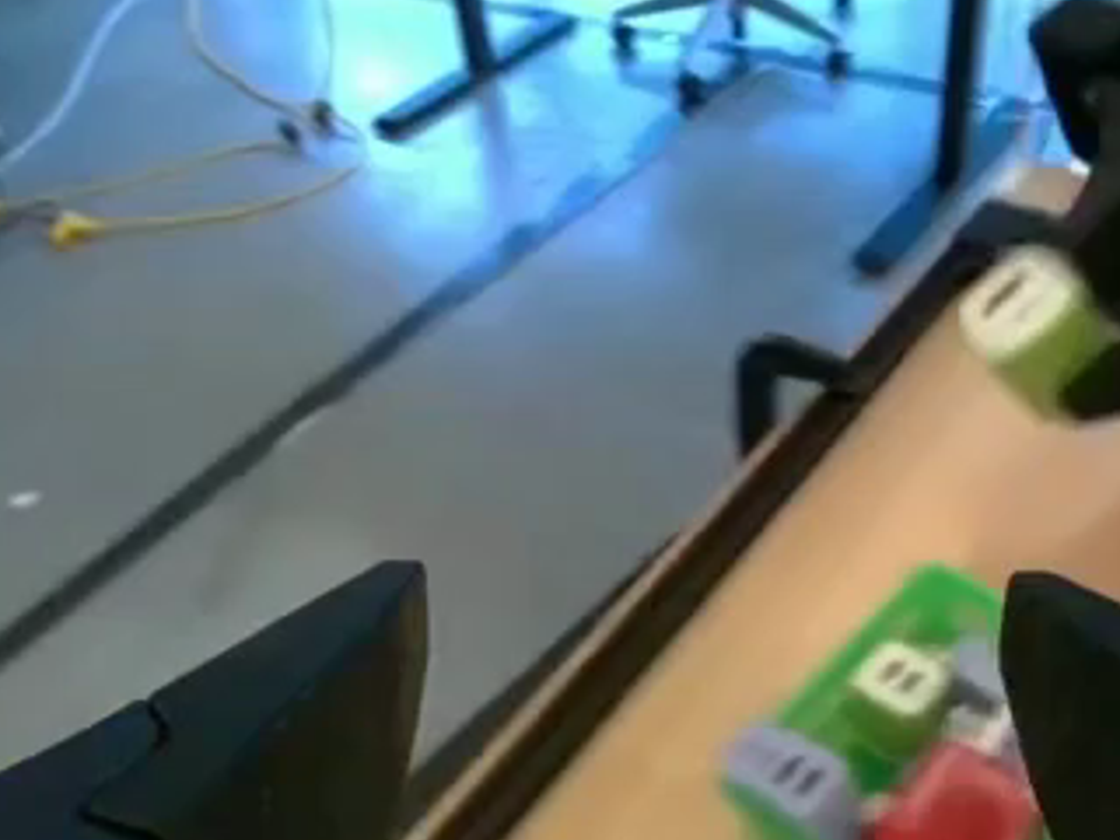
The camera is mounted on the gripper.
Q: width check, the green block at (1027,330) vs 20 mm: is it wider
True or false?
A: True.
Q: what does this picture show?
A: it shows a gripper's view of a wooden table edge with small colourful pieces in a green container, and a grey floor with cables and furniture legs behind.
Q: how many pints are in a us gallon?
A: there are 8 us pints in a us gallon.
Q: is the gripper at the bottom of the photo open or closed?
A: it's open, with a wide gap between its two fingers.
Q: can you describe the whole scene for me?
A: a tilted, blurry view looks past two dark gripper fingers at the edge of a wooden table, where a green container holds some green, grey and red pieces. another dark gripper or tool at the right holds a green piece with a whitish top. beyond the table is a grey floor with a dark line across it, some yellow and white cables, and the legs of furniture and a wheeled chair.
